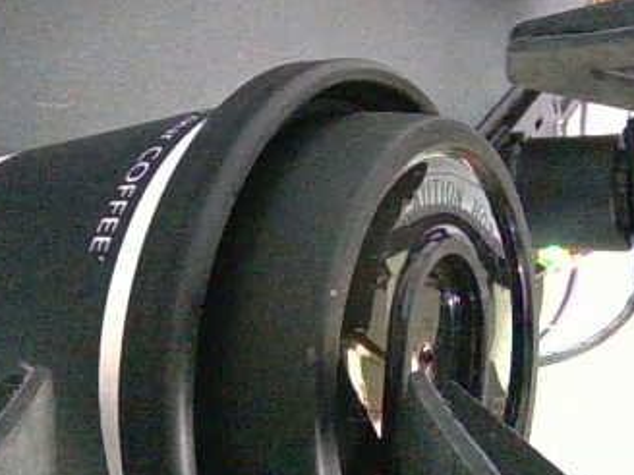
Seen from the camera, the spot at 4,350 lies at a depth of 111 millimetres.
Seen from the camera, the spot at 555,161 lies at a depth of 411 millimetres.
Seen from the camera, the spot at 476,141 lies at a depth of 118 millimetres.
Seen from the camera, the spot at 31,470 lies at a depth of 86 millimetres.
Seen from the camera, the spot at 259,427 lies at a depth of 89 millimetres.
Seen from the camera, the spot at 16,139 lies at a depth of 187 millimetres.
